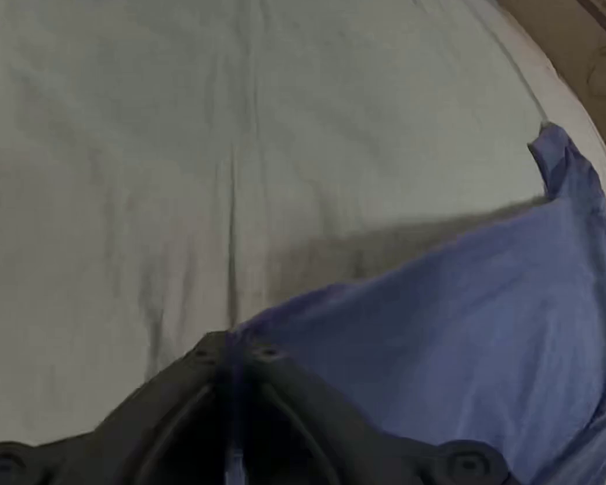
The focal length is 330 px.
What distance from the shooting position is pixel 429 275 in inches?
9.80

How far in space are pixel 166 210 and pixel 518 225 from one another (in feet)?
1.106

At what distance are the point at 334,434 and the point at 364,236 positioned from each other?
184 mm

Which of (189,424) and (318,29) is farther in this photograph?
(318,29)

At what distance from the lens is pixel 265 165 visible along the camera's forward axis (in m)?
0.234

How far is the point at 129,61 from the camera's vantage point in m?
0.231

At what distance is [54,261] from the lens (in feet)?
0.535

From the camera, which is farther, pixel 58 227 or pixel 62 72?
pixel 62 72

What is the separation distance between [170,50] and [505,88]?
1.595ft

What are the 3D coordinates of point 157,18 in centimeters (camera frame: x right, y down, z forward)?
(-14.2, -23.1, 26.2)

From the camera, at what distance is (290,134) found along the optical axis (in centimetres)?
25.3

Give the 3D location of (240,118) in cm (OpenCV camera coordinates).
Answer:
(-4.7, -9.7, 24.3)

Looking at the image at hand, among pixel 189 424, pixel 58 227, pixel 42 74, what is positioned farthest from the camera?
pixel 42 74

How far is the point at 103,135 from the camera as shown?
0.201 meters

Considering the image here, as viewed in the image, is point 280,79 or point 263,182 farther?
point 280,79

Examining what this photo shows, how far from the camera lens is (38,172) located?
17.5cm

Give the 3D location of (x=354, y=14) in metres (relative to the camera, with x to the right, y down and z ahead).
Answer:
(0.082, -0.294, 0.367)

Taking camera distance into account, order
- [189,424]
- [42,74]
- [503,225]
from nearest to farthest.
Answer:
1. [189,424]
2. [42,74]
3. [503,225]

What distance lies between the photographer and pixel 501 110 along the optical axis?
1.287 ft

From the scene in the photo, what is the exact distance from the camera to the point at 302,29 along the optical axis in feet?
1.039

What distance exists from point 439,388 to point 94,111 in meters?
0.340

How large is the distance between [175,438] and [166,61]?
11.29 inches

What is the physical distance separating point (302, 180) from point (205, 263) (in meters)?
0.095
